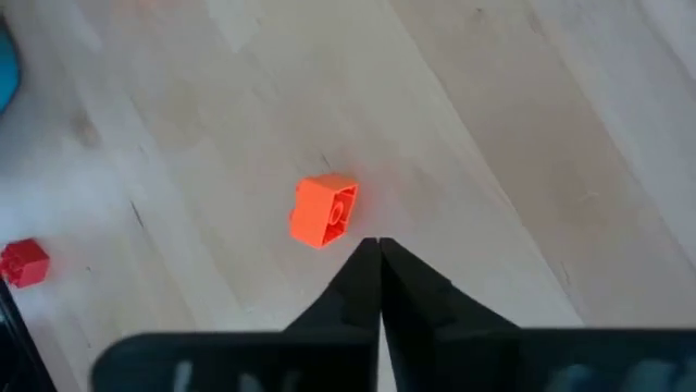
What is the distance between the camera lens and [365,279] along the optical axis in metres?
0.08

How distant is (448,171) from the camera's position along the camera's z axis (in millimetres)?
182

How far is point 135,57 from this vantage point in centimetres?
25.8

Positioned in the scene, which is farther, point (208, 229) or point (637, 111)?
point (208, 229)

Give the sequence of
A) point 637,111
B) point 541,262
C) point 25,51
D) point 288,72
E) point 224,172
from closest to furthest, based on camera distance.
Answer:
point 637,111
point 541,262
point 288,72
point 224,172
point 25,51

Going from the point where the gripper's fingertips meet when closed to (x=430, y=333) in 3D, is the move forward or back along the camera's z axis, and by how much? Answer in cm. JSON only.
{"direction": "back", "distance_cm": 4.5}

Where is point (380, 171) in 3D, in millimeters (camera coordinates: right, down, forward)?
(18, -12, 196)

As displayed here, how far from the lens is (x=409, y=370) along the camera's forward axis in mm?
80

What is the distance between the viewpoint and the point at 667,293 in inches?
5.99

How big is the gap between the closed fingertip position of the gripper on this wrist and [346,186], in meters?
0.08

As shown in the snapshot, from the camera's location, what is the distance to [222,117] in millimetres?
234

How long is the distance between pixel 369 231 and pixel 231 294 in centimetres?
12.1

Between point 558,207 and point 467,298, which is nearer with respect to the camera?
point 467,298

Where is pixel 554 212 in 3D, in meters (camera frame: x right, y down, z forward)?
(0.097, 0.009, 0.165)

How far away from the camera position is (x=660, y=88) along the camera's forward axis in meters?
0.14

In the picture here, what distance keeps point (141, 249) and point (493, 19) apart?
0.970ft

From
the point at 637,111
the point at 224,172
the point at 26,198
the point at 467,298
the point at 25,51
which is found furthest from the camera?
the point at 26,198

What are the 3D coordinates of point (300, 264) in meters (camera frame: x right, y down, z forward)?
(-0.030, 0.045, 0.227)

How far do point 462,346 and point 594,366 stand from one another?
18 millimetres

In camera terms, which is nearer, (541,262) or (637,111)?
(637,111)

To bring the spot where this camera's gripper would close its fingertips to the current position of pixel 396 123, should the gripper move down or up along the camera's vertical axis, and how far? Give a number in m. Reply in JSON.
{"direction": "up", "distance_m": 0.056}

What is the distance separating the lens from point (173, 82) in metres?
0.25

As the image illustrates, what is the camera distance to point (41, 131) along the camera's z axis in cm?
32.0

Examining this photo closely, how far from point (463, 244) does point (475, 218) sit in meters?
0.01

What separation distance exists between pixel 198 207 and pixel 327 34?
15.0cm

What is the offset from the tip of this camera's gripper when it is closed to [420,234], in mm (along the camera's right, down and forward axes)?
(29, 4, 84)

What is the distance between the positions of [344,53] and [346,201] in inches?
3.19
